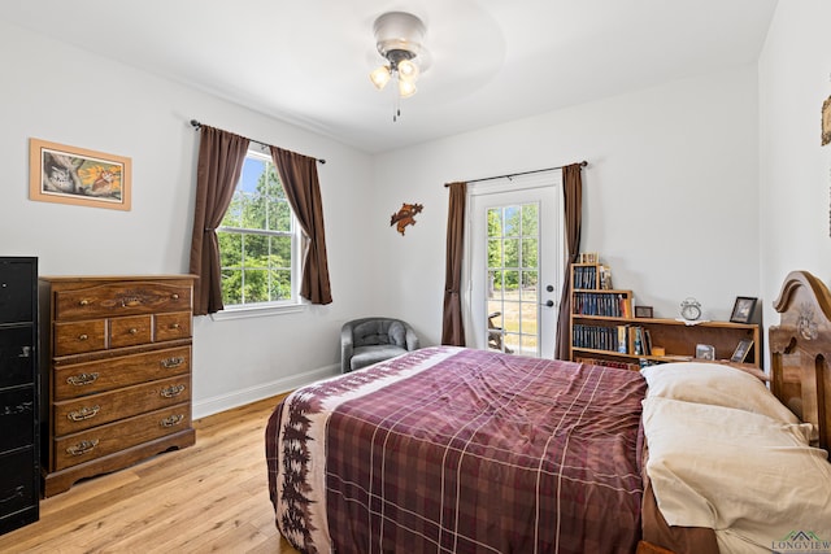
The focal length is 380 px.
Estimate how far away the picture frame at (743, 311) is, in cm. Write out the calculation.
Opposite edges: (747, 296), (740, 323)
Physical size: about 20.2 cm
Size in pixels = sqrt((747 - 740)^2 + (323 - 296)^2) = 28 px
Distance from the camera = focal length * physical size / size in pixels = 380 * 20.2 / 28 = 274.1 cm
